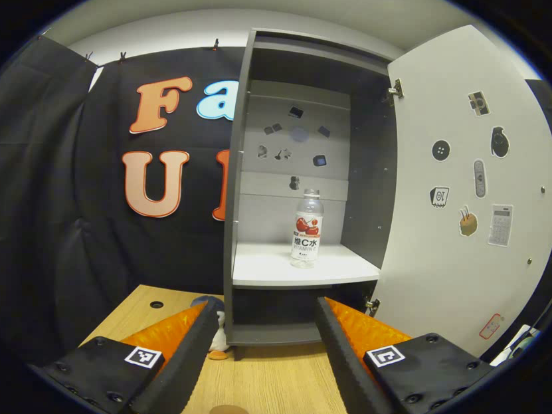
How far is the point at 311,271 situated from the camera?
452 mm

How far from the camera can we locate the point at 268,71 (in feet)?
1.721

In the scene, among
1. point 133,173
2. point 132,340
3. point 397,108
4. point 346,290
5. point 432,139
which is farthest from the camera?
point 133,173

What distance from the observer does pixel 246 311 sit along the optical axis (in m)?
0.541

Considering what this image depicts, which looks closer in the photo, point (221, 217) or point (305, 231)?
point (305, 231)

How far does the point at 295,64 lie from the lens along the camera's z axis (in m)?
0.456

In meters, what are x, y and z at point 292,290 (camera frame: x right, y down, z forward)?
(0.061, 0.328, 0.688)

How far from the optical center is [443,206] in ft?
0.939

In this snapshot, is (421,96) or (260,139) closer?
(421,96)

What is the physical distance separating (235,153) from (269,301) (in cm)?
51.2

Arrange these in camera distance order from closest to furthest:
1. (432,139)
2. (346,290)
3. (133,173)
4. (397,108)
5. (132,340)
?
(132,340) → (432,139) → (397,108) → (346,290) → (133,173)

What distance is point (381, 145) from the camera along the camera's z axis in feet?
1.630

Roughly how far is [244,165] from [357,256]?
46.7 centimetres

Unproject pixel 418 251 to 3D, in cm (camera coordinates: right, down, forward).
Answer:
(27.7, 9.7, 33.7)

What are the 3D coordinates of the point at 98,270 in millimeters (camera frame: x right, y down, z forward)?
(-848, 351, 712)

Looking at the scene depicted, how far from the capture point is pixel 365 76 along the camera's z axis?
1.498ft

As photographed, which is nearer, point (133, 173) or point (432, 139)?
point (432, 139)

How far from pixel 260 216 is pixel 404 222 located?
16.83 inches

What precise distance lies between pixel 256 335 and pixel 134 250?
28.04 inches

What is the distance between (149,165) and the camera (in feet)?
2.504

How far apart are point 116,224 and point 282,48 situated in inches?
39.36

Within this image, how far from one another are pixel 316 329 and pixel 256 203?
459 mm

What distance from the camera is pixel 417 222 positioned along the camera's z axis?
351 millimetres
